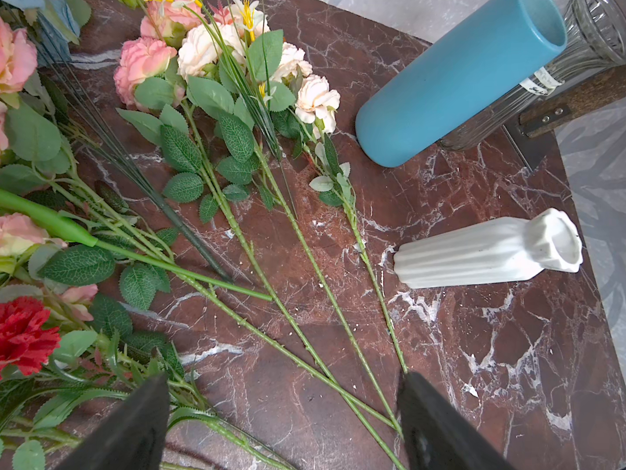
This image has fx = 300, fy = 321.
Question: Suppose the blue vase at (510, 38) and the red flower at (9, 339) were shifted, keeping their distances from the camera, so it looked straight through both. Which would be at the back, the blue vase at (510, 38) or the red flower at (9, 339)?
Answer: the blue vase

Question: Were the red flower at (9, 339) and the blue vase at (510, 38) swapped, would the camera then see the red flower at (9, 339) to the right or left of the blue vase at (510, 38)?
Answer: right

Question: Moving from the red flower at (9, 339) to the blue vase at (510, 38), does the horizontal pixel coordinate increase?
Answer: yes

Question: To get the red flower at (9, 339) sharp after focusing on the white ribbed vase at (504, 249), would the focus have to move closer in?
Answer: yes

